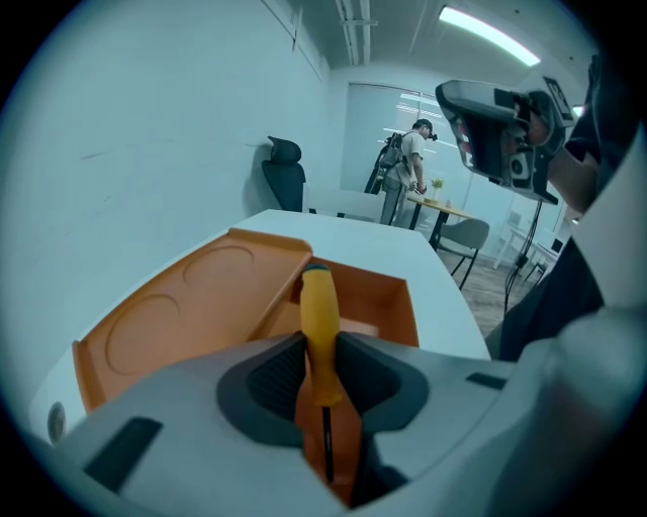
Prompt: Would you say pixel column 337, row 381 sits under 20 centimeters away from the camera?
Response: Yep

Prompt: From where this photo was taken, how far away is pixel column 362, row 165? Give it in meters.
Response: 2.113 meters

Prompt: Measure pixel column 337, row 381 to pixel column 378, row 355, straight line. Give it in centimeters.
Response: 5.7 centimeters

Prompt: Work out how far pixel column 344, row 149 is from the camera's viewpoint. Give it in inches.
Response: 80.3 inches

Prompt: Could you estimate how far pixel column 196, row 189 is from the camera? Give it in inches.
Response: 19.0 inches

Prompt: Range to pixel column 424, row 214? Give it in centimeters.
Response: 212.7 centimeters

